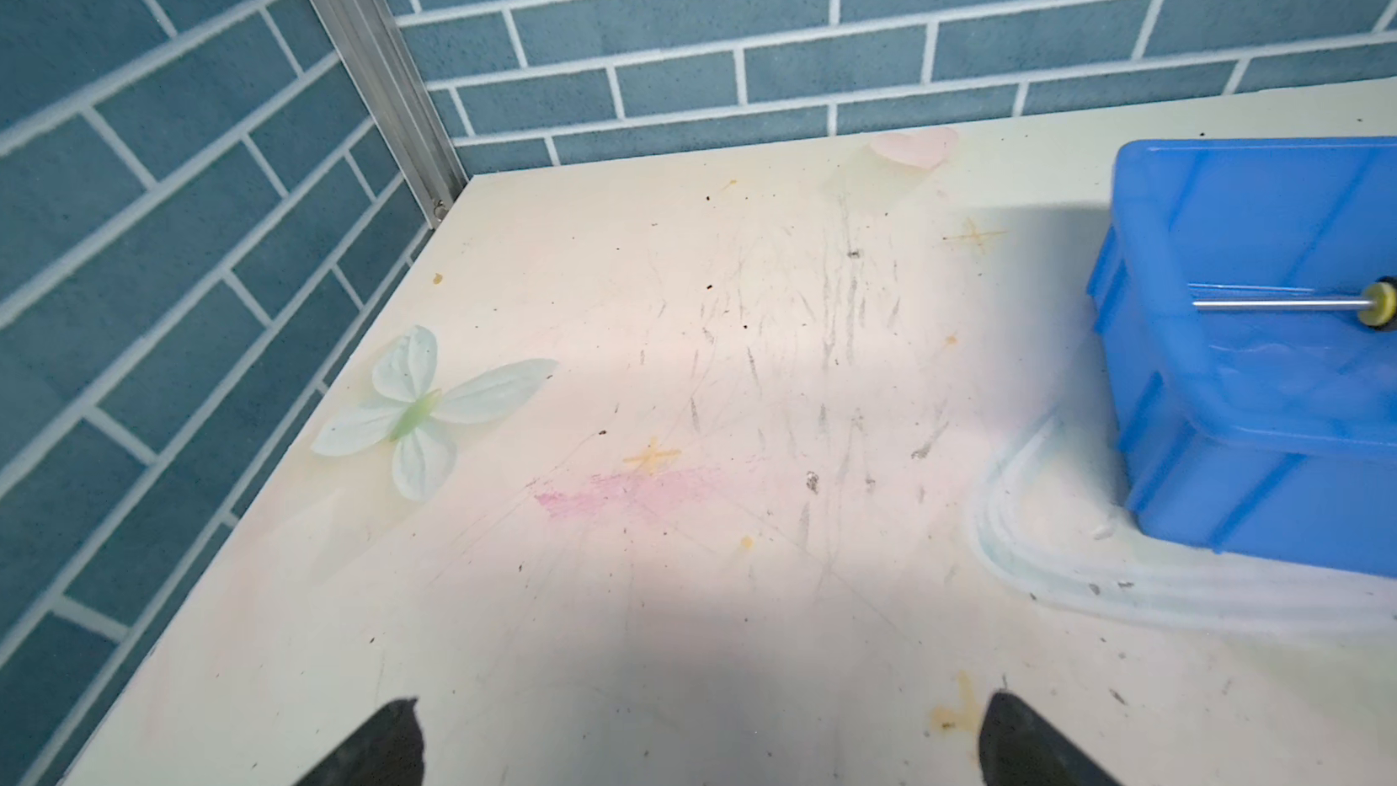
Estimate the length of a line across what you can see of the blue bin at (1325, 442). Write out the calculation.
True size ≈ 13.7 cm
Edge pixels: (1306, 140), (1306, 563)
Size in pixels = 563 − 140 = 423 px
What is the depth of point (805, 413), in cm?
23.6
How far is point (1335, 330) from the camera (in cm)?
21.5
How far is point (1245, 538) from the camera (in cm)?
16.8
